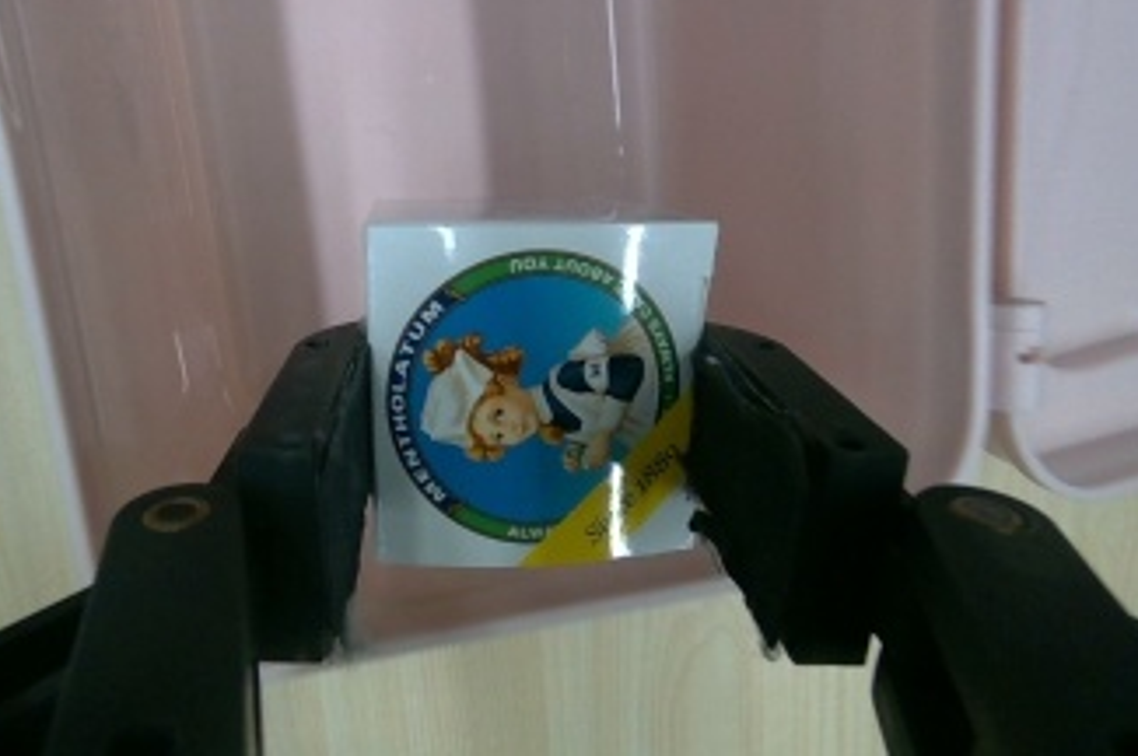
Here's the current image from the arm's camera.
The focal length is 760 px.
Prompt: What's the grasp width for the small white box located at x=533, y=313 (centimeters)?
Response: 4.0 centimeters.

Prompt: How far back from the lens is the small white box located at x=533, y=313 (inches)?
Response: 3.6 inches.

